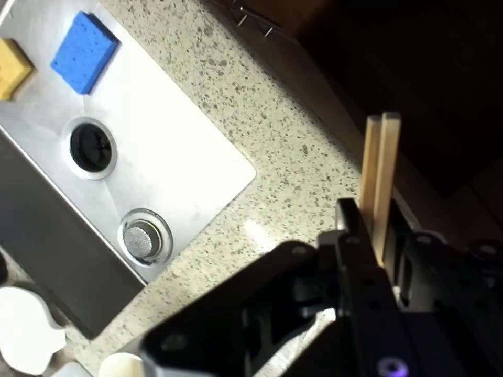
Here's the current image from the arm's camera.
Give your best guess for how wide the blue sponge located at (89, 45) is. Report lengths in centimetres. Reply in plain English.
A grasp on the blue sponge located at (89, 45) requires a jaw opening of about 7.8 centimetres.

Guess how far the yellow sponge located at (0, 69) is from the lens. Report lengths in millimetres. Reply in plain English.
In camera coordinates, the yellow sponge located at (0, 69) has a depth of 665 millimetres.

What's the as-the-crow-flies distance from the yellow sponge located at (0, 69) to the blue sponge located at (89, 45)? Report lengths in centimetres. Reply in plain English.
The yellow sponge located at (0, 69) and the blue sponge located at (89, 45) sit about 18.7 centimetres from each other.

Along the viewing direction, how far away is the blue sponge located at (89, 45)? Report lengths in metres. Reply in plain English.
Measured from the camera, the blue sponge located at (89, 45) is 0.617 metres away.

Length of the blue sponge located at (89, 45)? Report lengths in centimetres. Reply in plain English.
In real life, the blue sponge located at (89, 45) is about 11.6 centimetres long.

